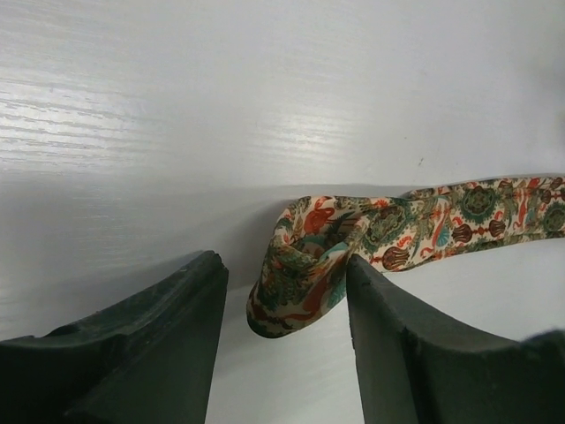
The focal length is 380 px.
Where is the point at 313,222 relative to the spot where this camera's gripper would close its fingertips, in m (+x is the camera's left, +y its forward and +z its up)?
(-0.012, 0.011, 0.014)

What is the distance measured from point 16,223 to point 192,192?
0.186ft

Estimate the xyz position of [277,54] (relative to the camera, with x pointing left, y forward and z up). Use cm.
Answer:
(0.2, 16.5, 6.8)

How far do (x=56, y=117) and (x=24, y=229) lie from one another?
0.119ft

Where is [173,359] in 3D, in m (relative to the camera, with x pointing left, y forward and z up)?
(0.027, 0.094, -0.036)

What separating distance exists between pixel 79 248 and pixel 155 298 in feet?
0.160

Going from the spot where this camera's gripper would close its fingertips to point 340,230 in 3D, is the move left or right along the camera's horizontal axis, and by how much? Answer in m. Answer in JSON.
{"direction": "right", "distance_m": 0.024}

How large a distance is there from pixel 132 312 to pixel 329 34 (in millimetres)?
151

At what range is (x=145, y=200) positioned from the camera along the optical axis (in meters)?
0.139

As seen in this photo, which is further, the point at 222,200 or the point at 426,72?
the point at 426,72

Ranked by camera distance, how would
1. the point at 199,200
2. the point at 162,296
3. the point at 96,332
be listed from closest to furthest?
the point at 96,332, the point at 162,296, the point at 199,200

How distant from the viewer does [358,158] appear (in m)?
0.194

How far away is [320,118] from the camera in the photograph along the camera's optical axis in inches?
7.07

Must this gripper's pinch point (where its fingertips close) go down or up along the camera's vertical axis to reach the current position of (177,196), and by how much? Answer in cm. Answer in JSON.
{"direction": "up", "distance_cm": 2.4}

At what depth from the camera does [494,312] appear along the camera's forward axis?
0.280 m

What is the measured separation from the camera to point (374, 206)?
17.7 cm

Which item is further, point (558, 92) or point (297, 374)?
point (558, 92)

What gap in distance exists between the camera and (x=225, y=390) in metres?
0.162

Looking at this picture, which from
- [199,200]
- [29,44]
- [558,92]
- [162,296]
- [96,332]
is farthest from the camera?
[558,92]

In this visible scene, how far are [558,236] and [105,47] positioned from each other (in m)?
0.361

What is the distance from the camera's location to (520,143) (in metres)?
0.283

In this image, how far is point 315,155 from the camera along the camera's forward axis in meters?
0.179

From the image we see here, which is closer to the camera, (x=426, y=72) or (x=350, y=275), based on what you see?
(x=350, y=275)

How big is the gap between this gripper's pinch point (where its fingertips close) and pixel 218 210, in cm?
3.3

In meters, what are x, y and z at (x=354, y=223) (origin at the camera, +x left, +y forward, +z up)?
(-0.031, 0.163, -0.005)

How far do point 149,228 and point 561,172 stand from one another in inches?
13.81

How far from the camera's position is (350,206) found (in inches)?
6.63
